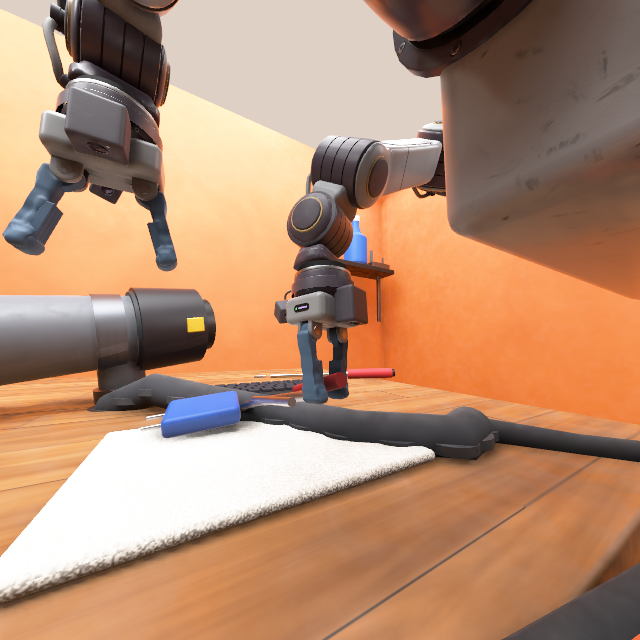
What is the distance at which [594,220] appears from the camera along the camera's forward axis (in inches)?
3.45

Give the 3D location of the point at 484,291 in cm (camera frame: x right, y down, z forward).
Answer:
(98.3, -17.0, 145.9)

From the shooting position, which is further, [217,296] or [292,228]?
[217,296]

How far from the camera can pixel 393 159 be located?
10.75 inches

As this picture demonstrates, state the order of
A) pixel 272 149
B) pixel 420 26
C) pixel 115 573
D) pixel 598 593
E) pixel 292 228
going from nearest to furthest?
pixel 420 26, pixel 598 593, pixel 115 573, pixel 292 228, pixel 272 149

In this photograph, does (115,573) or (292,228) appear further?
(292,228)

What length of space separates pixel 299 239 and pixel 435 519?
0.907ft

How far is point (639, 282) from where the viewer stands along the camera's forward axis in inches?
6.75

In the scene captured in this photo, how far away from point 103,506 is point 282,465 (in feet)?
0.467

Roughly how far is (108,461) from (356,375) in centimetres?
82.7

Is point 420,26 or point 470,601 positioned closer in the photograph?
point 420,26

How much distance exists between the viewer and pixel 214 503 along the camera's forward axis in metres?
0.190

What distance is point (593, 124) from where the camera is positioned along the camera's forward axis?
0.065m

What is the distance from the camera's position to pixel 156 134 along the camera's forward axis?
0.704ft

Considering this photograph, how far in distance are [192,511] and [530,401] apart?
1.592m

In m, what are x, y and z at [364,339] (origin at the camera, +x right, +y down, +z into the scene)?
(0.376, 0.165, 2.065)

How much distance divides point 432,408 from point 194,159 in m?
1.877

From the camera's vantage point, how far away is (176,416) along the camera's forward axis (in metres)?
0.327

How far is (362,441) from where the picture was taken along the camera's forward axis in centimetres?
31.4

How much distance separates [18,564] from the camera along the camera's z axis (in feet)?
0.448

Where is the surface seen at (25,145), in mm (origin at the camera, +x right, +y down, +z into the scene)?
(-1413, -837, 1171)

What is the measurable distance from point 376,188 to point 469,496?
31.3 centimetres

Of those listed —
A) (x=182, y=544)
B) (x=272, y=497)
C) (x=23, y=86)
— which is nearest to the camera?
(x=182, y=544)
